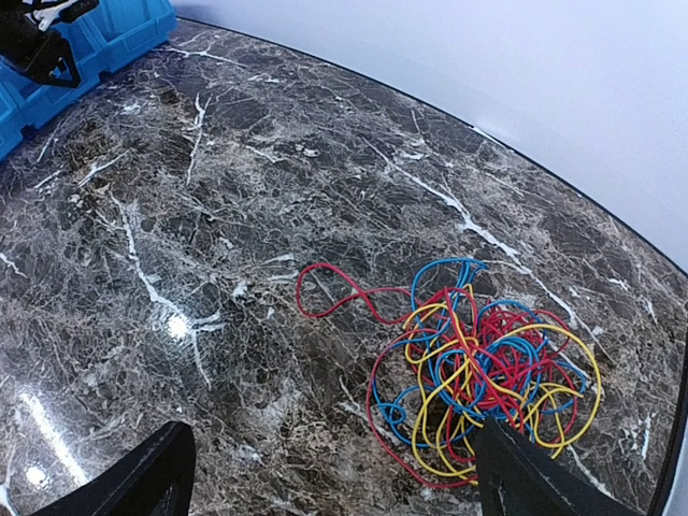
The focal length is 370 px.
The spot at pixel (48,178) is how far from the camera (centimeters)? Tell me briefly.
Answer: The camera is 33.5 cm from the spot at pixel (48,178).
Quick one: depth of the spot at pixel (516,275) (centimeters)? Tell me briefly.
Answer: 29.4 cm.
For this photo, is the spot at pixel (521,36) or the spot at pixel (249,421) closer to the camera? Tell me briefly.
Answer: The spot at pixel (249,421) is the nearer one.
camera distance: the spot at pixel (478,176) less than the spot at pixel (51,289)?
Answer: nope
